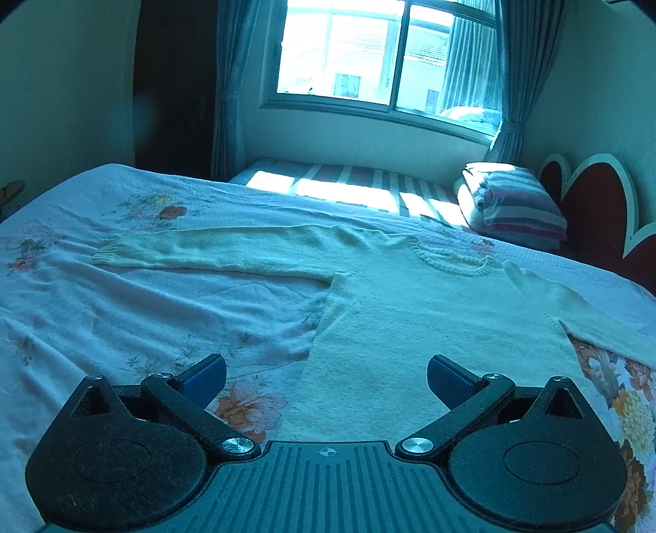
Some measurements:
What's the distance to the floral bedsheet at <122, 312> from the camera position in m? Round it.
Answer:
0.32 m.
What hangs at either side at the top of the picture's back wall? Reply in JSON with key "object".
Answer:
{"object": "curtains"}
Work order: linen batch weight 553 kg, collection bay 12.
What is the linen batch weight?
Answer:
553 kg
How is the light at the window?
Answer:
Very bright, overexposed
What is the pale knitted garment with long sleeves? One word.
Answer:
Sweater
